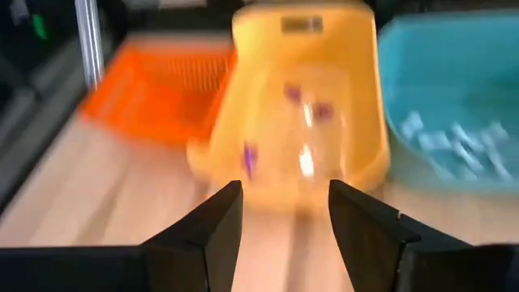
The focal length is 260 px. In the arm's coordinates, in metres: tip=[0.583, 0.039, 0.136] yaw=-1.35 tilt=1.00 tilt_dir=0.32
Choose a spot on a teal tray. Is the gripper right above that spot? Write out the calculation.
Teal tray: at (454, 105)
Where the gripper would land: (303, 264)
Gap right in the picture ≈ 0.166 m
Gap up in the picture ≈ 0.143 m
Picture right, in the arm's axes = (cos(yaw), sin(yaw)) = (cos(-1.35), sin(-1.35)) = (0.219, -0.976)
Picture up, in the arm's axes = (-sin(yaw), cos(yaw)) = (0.976, 0.219)
Move = gap right × picture right + gap up × picture up = 0.166 × (0.219, -0.976) + 0.143 × (0.976, 0.219) = (0.176, -0.131) m
Goal = tip + move = (0.583, 0.039) + (0.176, -0.131) = (0.759, -0.092) m
Length of the move = √(0.176² + (-0.131)²) = 0.219 m
Lined up (within 0.02 m)? 0.219 ≥ 0.02, so no
